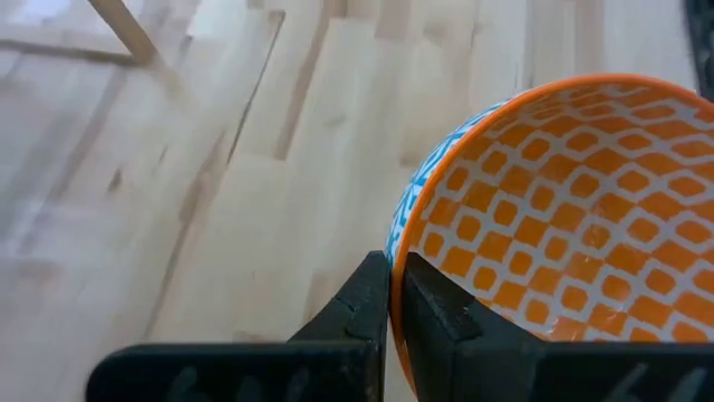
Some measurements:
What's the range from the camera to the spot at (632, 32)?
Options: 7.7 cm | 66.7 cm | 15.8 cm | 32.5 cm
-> 32.5 cm
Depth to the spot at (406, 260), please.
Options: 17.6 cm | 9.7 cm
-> 9.7 cm
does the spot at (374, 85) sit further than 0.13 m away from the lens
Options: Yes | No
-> Yes
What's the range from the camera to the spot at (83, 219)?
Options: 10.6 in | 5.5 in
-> 10.6 in
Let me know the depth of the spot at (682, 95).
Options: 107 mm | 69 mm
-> 107 mm
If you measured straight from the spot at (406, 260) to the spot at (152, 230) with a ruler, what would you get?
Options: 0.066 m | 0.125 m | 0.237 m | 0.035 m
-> 0.237 m
